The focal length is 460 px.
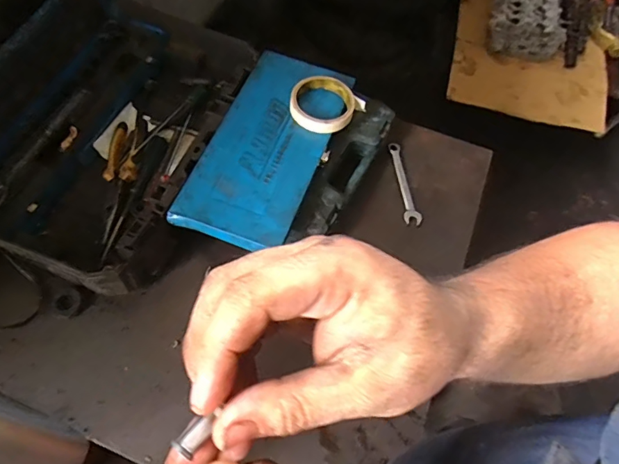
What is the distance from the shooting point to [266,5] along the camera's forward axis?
6.410 ft

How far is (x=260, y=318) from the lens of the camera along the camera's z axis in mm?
165

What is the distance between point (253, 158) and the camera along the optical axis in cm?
62.3

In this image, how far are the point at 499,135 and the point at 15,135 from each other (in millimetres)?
1852

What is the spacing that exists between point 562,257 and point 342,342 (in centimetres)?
18.4

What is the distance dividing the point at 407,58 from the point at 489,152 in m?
1.41

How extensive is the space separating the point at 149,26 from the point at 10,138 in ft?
0.91

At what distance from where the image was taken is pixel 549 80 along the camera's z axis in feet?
5.36

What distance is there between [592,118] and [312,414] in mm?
1836

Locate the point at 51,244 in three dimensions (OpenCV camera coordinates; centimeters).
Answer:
(-34.8, 1.7, 60.8)

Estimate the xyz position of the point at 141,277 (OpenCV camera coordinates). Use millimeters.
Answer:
(-217, 59, 585)

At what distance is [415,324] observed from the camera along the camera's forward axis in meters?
0.18

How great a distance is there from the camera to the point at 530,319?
240 millimetres

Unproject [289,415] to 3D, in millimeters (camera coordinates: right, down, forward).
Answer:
(-8, 68, 170)

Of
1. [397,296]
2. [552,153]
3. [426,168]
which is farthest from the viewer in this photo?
[552,153]

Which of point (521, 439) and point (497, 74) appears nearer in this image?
point (521, 439)

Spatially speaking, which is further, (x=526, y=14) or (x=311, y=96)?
(x=526, y=14)

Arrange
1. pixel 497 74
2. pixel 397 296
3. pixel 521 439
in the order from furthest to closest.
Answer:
pixel 497 74, pixel 521 439, pixel 397 296

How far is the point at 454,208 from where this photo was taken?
71.4 centimetres

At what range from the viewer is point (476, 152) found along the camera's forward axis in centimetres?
77.0

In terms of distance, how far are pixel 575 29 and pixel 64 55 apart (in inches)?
67.61

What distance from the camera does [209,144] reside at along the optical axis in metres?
0.62

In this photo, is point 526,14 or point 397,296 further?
point 526,14
